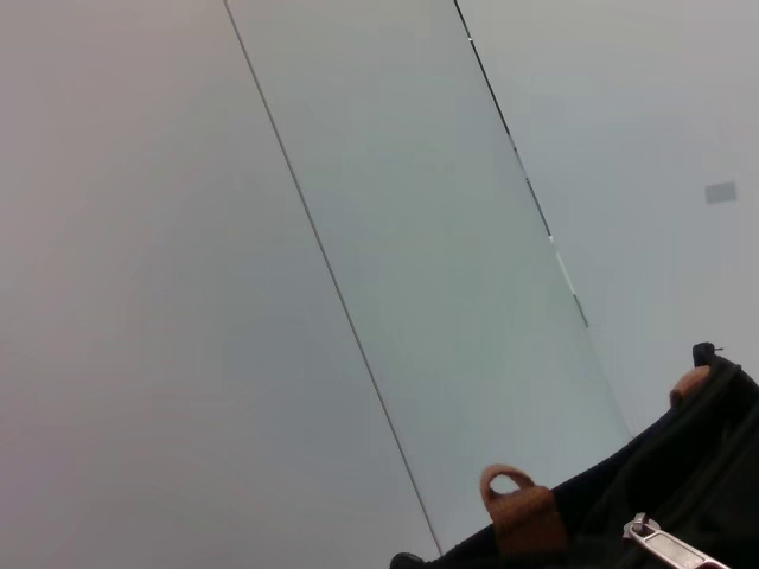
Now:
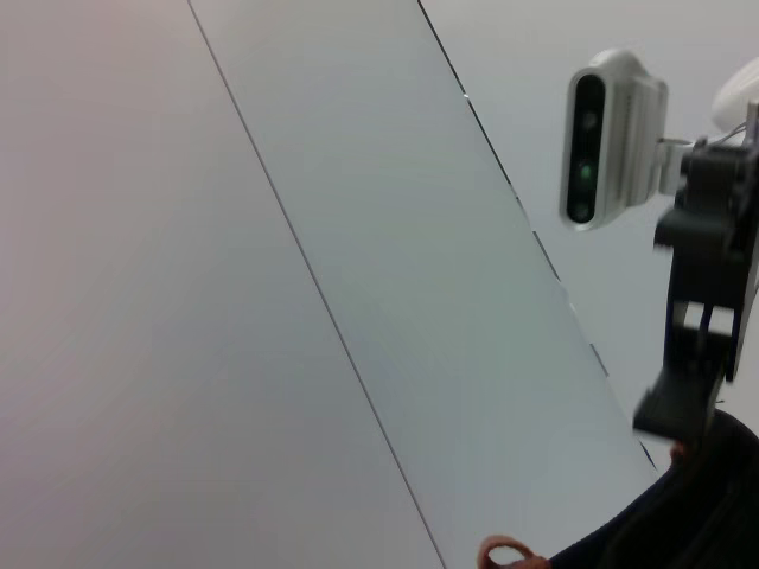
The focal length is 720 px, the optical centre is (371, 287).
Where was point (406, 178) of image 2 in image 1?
[402, 113]
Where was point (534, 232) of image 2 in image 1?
[526, 179]
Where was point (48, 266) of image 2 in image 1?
[32, 175]
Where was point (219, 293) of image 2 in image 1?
[209, 217]
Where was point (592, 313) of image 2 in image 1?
[578, 264]
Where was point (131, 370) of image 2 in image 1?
[116, 289]
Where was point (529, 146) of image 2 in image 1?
[528, 90]
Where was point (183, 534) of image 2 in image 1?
[166, 455]
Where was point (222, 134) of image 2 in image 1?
[217, 51]
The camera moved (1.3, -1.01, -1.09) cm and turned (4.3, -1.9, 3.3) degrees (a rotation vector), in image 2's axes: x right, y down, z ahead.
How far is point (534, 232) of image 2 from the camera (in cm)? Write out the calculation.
Same point in image 1: (526, 179)
Lens distortion: small
Corrected for the turn = (526, 179) rotated by (-4.3, 1.9, -3.3) degrees = (545, 224)
Shift in x = 545 - 534 = 11 px
Pixels from centre = 545 - 371 = 174 px
Depth = (focal length × move right - pixels from centre × move ahead) / shift = (720 × 1.3 - 174 × (-1.09)) / 11 = (936 - (-189.66)) / 11 = 1125.66 / 11 = 102.3 cm
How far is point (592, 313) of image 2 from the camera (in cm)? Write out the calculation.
Same point in image 1: (578, 264)
Lens distortion: small
Corrected for the turn = (578, 264) rotated by (-4.3, 1.9, -3.3) degrees = (604, 305)
Shift in x = 604 - 592 = 12 px
Pixels from centre = 604 - 371 = 233 px
Depth = (focal length × move right - pixels from centre × move ahead) / shift = (720 × 1.3 - 233 × (-1.09)) / 12 = (936 - (-253.97)) / 12 = 1189.97 / 12 = 99.2 cm
